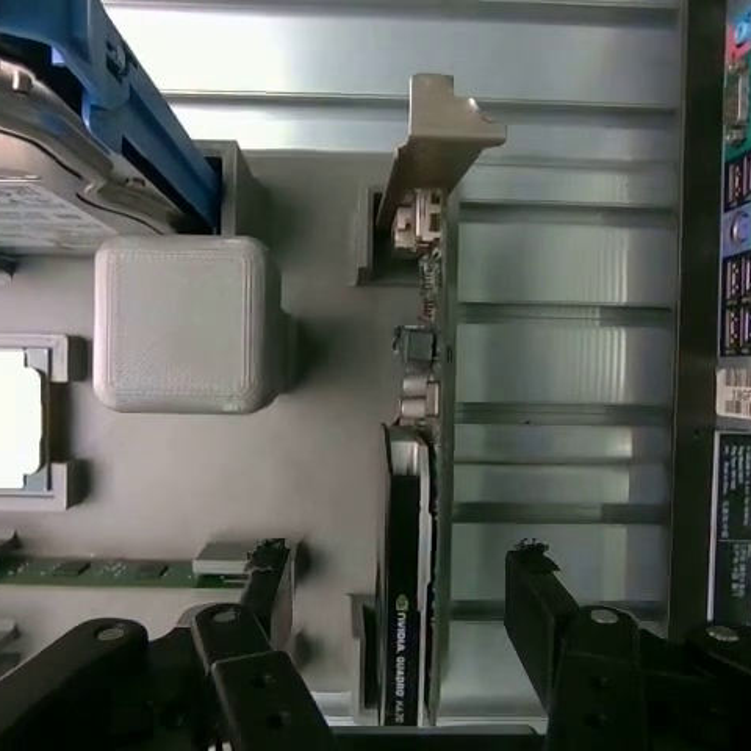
If the gpu seen at x=413, y=532 should be pushed toward the grey block seen at x=185, y=319, do the fingers go on its right or left side in the camera image?
Right
If a strip of tape covers one side edge of the picture far enough to hide the grey block seen at x=185, y=319 but not the silver bracket seen at x=438, y=144, which edge is it on: left or right?
Left
If the robot shifts sideways to the camera's right, does it go away from or toward the green memory stick seen at x=83, y=570?
Away from
Trading the positions of the silver bracket seen at x=438, y=144 and the green memory stick seen at x=83, y=570, which of them, the silver bracket seen at x=438, y=144 or the green memory stick seen at x=83, y=570, moves to the right?
The green memory stick
Imagine walking toward the camera from a point far beyond both objects along its line of sight. Which would you reach second, the grey block seen at x=185, y=319 or the gpu seen at x=413, y=532?
The grey block
